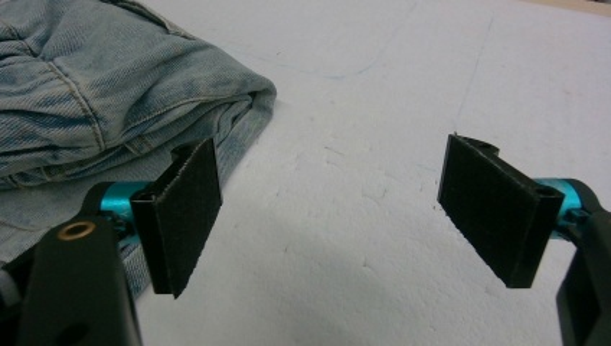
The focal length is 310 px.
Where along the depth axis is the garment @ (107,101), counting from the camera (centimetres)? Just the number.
14.1
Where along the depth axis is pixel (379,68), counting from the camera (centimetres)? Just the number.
23.9
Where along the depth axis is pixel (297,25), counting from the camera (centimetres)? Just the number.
28.5
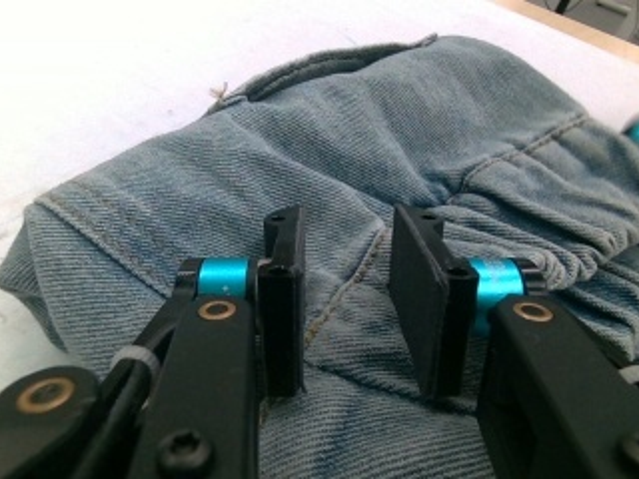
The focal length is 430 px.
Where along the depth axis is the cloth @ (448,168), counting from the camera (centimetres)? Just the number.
15.8
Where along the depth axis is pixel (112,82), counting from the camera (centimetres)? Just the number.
21.8
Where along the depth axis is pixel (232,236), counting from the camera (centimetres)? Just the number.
11.3
